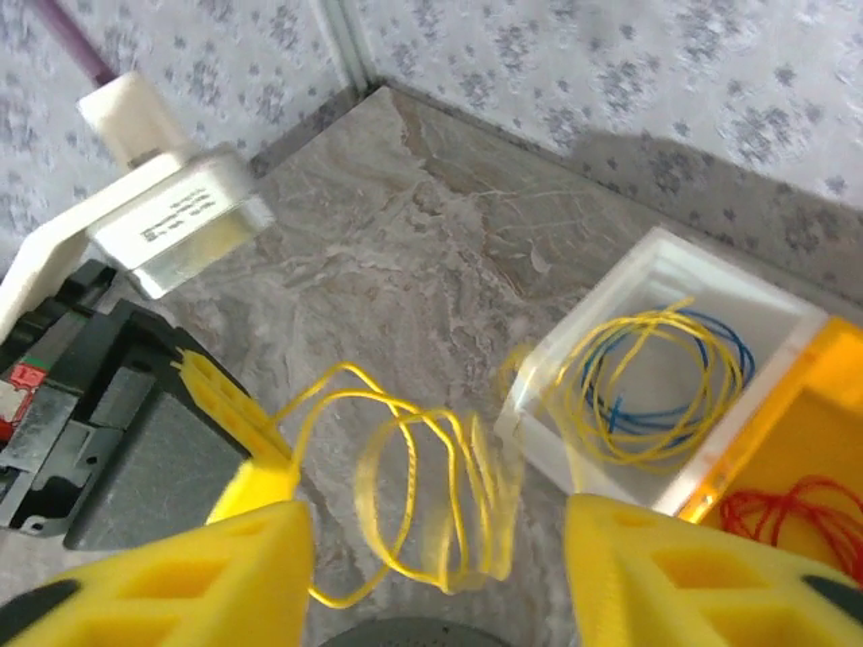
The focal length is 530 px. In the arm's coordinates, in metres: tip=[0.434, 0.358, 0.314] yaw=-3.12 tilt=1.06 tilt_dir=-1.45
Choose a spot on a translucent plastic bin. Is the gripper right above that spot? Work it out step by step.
Translucent plastic bin: pixel (664, 270)
Spot straight below the gripper: (517, 642)
Offset right in the image ≈ 0.133 m
Offset up in the image ≈ 0.227 m
Image right, in the arm's axes = (cos(yaw), sin(yaw)) = (cos(-3.12), sin(-3.12)) = (-1.000, -0.022)
Image up, in the arm's axes = (-sin(yaw), cos(yaw)) = (0.022, -1.000)
Move = offset right * image right + offset up * image up = 0.133 * (-1.000, -0.022) + 0.227 * (0.022, -1.000) = (-0.128, -0.230) m
New position = tip + move = (0.434, 0.358) + (-0.128, -0.230) = (0.306, 0.128) m
Length of the move = sqrt((-0.128)^2 + (-0.230)^2) = 0.263 m
Lined up (within 0.02 m)? 0.263 >= 0.02, so no
